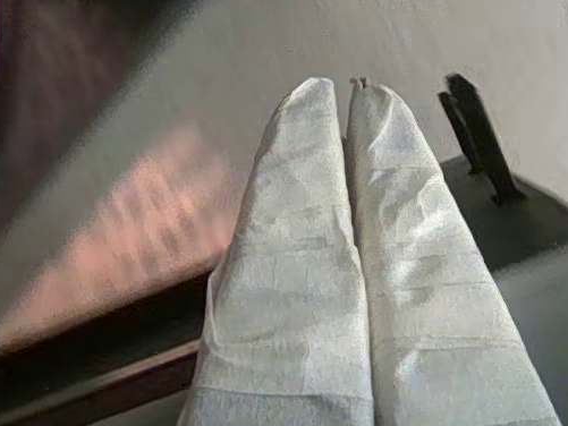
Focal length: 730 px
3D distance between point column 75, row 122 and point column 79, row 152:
1.9 centimetres.
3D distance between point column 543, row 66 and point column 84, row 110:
24.6 centimetres.
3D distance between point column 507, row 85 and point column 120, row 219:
22.5 centimetres.
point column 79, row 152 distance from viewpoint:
42.0 centimetres.
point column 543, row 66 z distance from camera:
35.8 centimetres.
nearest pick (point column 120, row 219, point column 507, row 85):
Point column 507, row 85.
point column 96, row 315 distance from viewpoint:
44.2 centimetres.
